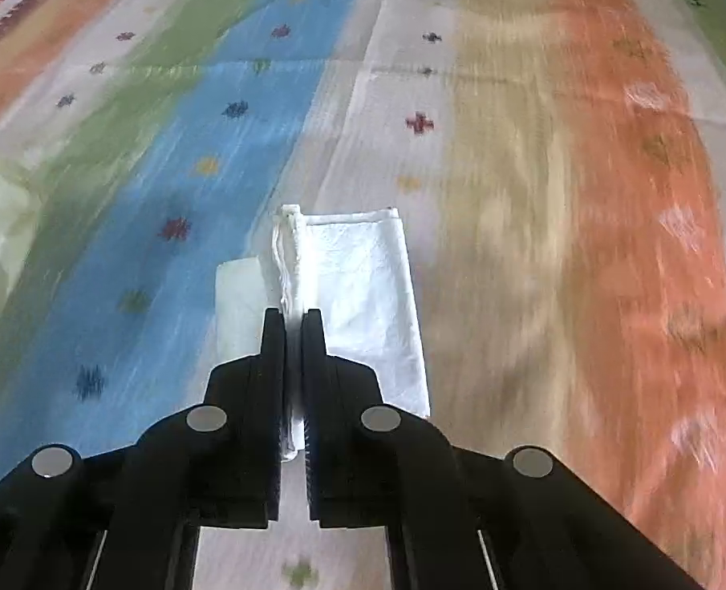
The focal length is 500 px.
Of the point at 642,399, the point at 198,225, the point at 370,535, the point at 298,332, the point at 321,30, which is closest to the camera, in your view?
the point at 298,332

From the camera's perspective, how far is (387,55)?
0.375 meters

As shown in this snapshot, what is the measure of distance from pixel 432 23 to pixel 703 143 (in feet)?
0.862

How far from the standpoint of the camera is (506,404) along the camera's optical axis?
0.235m

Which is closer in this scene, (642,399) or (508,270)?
(642,399)

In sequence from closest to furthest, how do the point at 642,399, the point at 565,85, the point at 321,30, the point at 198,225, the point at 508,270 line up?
the point at 642,399 → the point at 508,270 → the point at 198,225 → the point at 565,85 → the point at 321,30

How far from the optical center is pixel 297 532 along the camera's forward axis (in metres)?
0.204

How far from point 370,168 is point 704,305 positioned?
0.774 ft

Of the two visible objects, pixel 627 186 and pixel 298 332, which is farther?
pixel 627 186

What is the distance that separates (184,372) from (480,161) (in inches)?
8.82

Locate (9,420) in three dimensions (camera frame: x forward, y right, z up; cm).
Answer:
(23.1, -20.2, -8.5)

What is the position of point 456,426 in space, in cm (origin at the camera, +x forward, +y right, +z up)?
(23.0, 4.6, -6.4)

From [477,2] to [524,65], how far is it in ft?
0.369

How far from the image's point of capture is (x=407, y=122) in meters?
0.334

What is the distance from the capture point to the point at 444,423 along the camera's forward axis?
0.759ft

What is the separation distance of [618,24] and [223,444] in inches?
19.90

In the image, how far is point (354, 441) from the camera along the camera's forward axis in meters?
0.082

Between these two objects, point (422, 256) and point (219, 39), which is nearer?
point (422, 256)

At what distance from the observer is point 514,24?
0.391m

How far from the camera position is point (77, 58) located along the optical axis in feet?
1.398

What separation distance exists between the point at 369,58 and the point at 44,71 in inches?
14.33

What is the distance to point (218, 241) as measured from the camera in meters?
0.293

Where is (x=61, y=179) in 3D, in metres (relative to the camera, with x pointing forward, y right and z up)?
(0.330, -0.238, 0.085)
